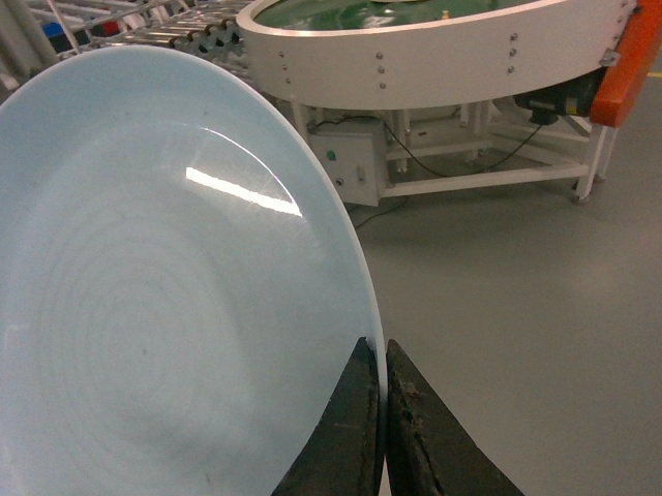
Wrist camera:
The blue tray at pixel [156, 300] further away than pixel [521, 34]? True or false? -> False
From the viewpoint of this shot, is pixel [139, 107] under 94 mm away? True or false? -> False
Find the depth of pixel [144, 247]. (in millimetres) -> 136
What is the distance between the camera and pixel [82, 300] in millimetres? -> 145
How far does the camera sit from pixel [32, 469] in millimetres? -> 141
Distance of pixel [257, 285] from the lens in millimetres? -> 116
